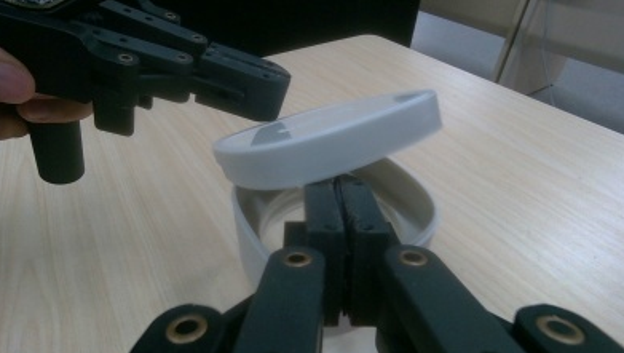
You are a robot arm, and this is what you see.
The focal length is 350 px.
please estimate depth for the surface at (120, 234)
257 mm
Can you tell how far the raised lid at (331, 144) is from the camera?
105 mm
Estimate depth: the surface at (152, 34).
163 mm
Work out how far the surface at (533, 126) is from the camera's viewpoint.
383 mm
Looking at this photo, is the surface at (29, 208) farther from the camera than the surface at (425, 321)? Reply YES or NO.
YES
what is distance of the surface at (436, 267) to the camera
68 mm
